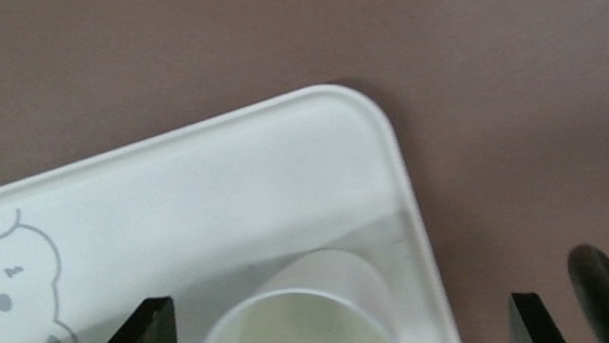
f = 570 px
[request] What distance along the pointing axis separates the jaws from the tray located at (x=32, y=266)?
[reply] About 12.6 centimetres
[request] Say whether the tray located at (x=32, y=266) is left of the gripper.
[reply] Yep
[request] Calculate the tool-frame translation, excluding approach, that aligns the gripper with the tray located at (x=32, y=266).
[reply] 16.9 centimetres left and 4.3 centimetres down
